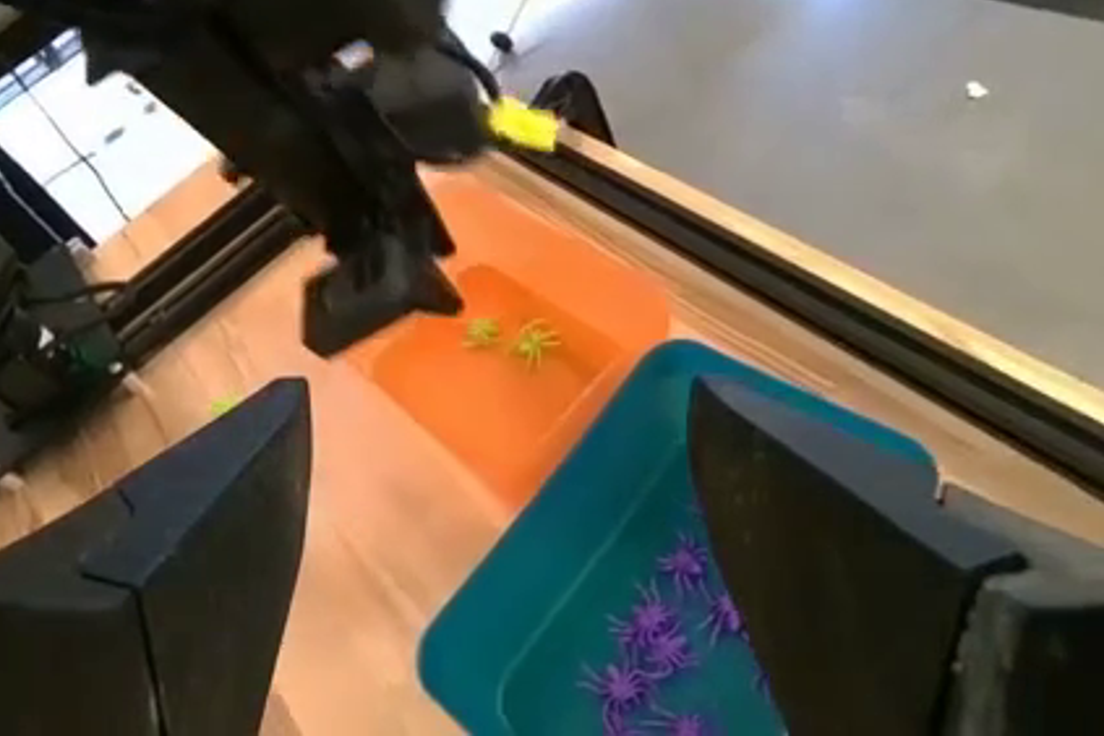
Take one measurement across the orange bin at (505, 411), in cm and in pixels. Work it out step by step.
Actual size ≈ 14.4 cm
Opposite edges: (417, 418), (572, 235)
Size in the image = √((572 − 417)² + (418 − 235)²) = 240 px
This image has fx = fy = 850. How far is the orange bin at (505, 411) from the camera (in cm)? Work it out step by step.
Depth = focal length × actual size ÷ size in the image = 850 × 14.4 ÷ 240 = 51.0 cm
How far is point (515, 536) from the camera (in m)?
0.36
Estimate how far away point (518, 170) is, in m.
0.59
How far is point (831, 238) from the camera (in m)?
1.49
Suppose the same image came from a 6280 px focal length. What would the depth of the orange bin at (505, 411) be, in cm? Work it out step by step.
Depth = focal length × actual size ÷ size in the image = 6280 × 14.4 ÷ 240 = 376.8 cm
